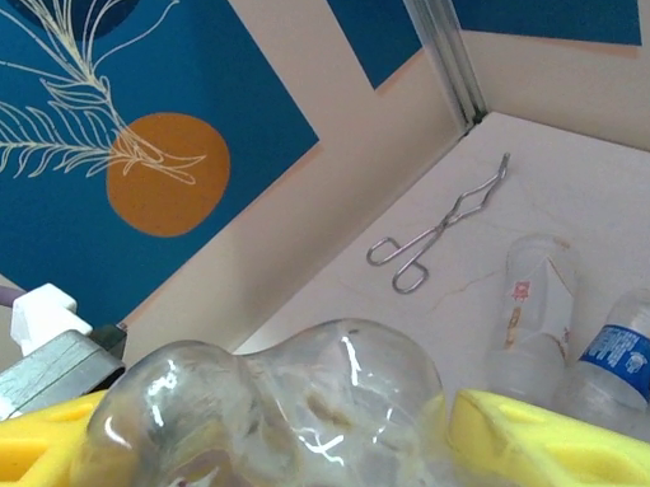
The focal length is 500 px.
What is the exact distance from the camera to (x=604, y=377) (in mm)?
410

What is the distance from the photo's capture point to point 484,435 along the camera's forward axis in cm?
8.2

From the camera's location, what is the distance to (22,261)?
0.559 meters

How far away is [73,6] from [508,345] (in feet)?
1.766

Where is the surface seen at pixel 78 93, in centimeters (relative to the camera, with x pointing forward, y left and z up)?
(52.2, 26.9, 16.4)

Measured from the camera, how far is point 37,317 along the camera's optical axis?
16.6cm

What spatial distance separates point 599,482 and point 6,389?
142 millimetres

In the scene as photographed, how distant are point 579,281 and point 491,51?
1.129 feet

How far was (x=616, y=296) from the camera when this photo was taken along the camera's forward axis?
0.505 metres

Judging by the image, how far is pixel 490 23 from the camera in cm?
65.8

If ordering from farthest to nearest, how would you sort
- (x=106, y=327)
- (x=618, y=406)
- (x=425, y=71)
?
(x=425, y=71)
(x=618, y=406)
(x=106, y=327)

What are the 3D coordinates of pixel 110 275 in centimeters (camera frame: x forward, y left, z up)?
(62.3, 27.6, -4.1)

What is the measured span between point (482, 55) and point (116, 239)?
559mm

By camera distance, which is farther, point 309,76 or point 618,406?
point 309,76

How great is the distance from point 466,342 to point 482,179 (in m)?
0.246

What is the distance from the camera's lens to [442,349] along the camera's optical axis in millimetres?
558

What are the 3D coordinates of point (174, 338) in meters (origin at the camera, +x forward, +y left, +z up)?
(0.714, 0.218, -0.139)

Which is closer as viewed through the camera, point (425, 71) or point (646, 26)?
point (646, 26)

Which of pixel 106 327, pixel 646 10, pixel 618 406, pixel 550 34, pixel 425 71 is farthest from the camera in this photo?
pixel 425 71

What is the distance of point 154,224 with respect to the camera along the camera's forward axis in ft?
2.060

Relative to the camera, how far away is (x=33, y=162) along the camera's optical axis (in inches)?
20.69

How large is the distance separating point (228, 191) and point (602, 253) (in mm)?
445
